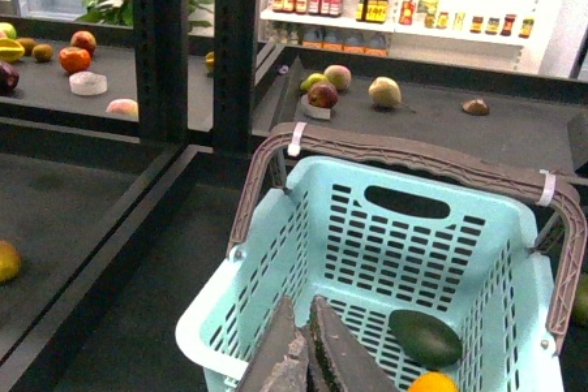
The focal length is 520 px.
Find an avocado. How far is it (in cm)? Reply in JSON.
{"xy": [423, 335], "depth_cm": 60.9}
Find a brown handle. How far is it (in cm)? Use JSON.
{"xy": [519, 182], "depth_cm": 42.3}
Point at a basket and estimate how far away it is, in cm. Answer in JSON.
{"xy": [374, 240], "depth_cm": 68.5}
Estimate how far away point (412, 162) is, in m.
0.45
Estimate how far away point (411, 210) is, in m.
0.67
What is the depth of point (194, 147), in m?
0.99
